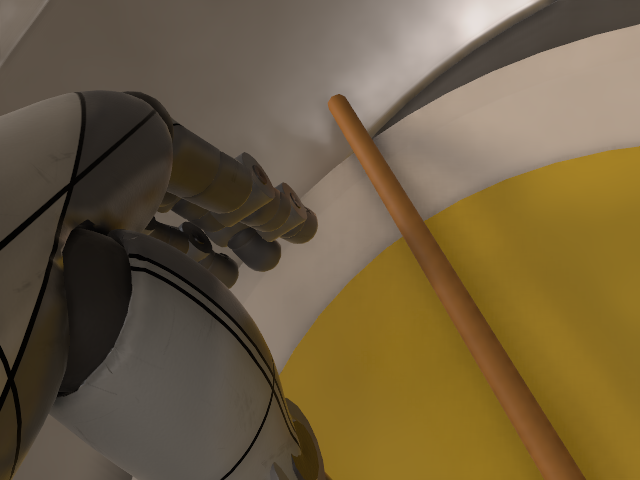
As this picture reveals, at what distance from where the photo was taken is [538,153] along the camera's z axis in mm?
247

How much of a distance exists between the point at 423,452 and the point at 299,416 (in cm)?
11.4

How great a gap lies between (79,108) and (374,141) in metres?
0.186

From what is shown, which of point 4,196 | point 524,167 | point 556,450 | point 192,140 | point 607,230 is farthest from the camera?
point 524,167

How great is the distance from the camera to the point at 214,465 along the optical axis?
9.5 cm

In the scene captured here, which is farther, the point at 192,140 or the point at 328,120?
the point at 328,120

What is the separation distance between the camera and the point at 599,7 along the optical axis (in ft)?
1.021

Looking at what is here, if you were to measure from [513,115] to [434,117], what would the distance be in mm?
34

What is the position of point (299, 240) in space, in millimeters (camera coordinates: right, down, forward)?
(-8, 0, 220)

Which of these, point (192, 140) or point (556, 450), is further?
point (556, 450)

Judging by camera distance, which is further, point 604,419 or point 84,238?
point 604,419

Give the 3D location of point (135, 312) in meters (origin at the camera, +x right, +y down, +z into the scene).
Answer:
(-0.026, 0.010, 0.083)

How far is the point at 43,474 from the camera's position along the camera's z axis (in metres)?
0.285

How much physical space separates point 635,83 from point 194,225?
177mm

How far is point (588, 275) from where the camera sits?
0.214m

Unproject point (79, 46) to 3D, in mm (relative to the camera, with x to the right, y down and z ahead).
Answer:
(-142, -115, 354)

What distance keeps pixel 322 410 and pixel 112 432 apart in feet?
0.561

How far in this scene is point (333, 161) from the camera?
35.8 centimetres

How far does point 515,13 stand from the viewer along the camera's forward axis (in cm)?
33.4

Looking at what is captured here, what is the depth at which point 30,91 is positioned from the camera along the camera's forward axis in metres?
0.350

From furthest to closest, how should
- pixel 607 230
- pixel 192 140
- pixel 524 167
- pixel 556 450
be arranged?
1. pixel 524 167
2. pixel 607 230
3. pixel 556 450
4. pixel 192 140

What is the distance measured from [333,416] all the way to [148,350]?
17.4 centimetres

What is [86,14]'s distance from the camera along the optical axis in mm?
356
